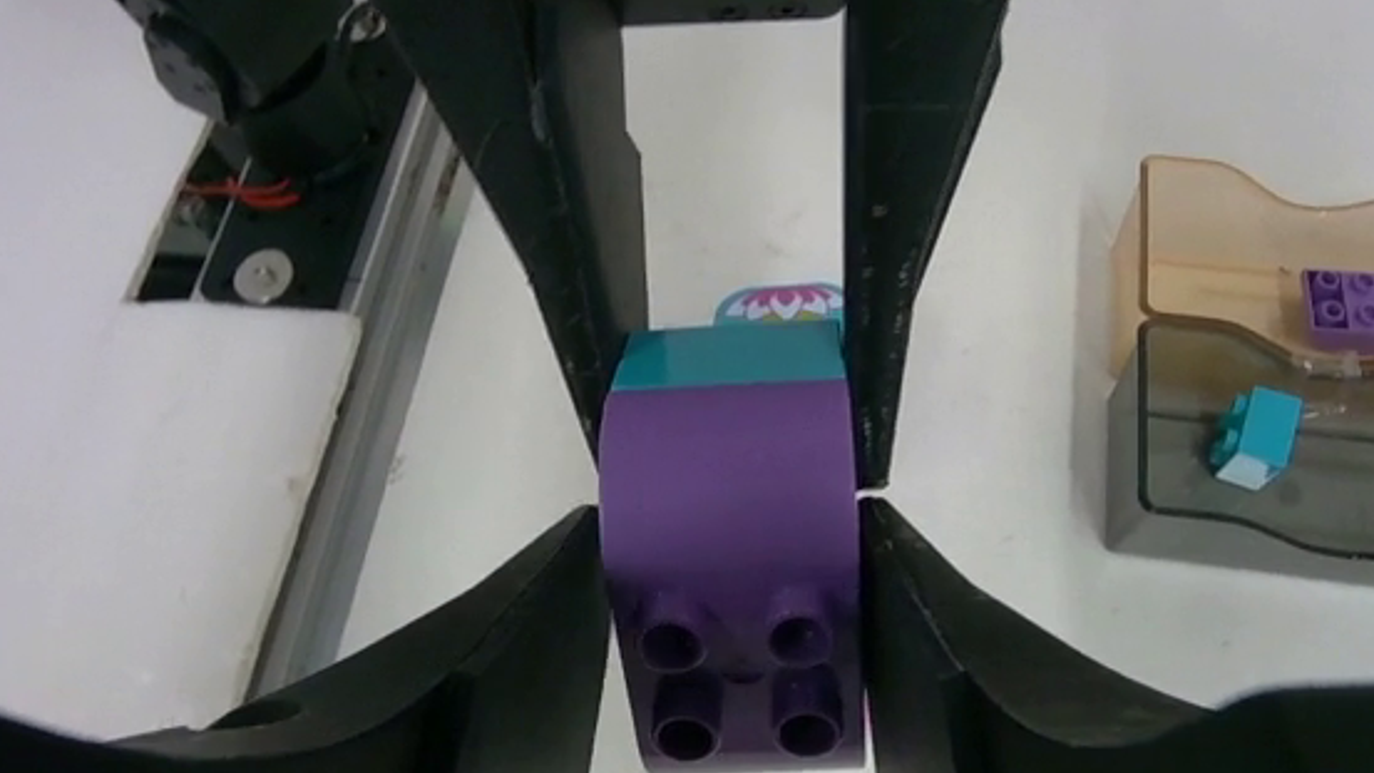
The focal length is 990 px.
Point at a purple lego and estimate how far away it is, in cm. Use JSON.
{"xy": [1367, 314], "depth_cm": 42.2}
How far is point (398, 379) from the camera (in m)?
0.47
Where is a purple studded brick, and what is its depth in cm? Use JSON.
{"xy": [726, 483], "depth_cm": 12.0}
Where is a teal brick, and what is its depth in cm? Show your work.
Position in the image: (667, 359)
Edge pixels: (623, 360), (839, 349)
Span in pixels = sqrt((839 - 623)^2 + (360 - 349)^2) = 216 px
True span: about 3.0 cm
Distance from the camera = focal length * true span / span in pixels = 990 * 3.0 / 216 = 13.8 cm
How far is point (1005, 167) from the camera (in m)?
0.49
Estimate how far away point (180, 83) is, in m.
0.43
